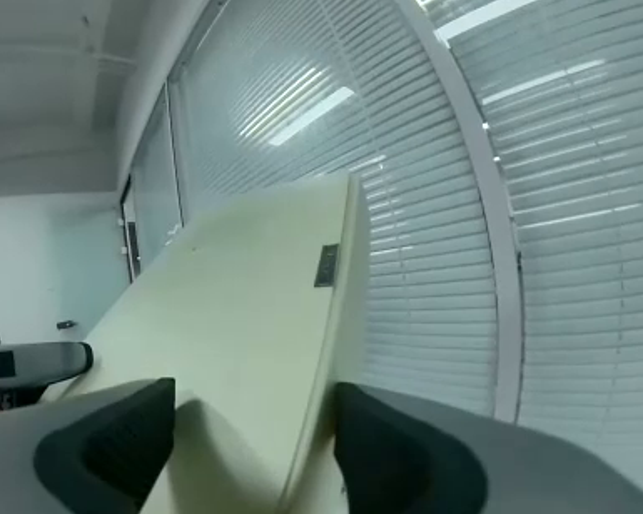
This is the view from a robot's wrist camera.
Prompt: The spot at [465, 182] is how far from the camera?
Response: That's 395 mm.

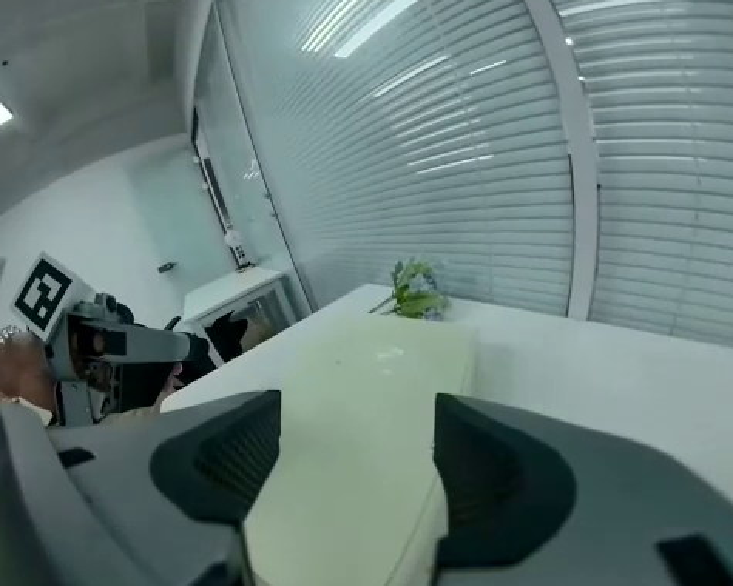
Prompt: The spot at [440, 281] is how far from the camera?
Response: That's 532 mm.

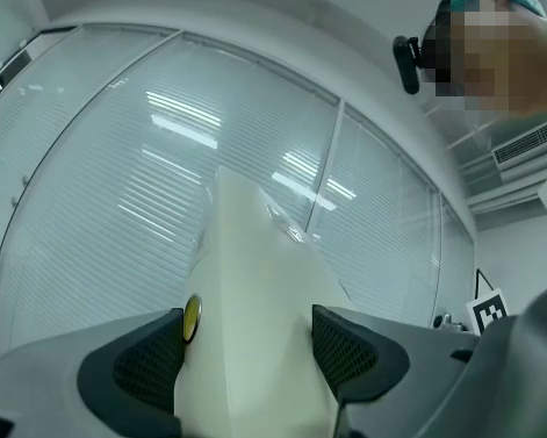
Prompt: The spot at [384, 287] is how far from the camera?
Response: That's 782 mm.

